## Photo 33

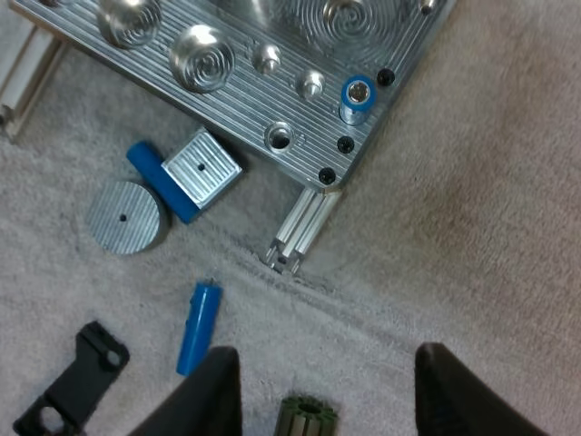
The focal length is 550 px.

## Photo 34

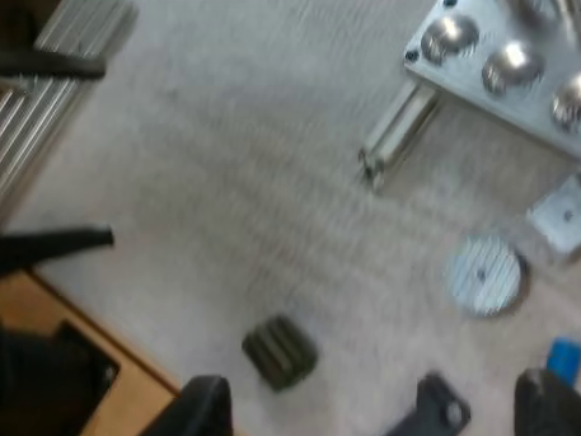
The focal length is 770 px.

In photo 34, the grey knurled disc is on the right.
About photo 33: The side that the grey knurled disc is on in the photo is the left.
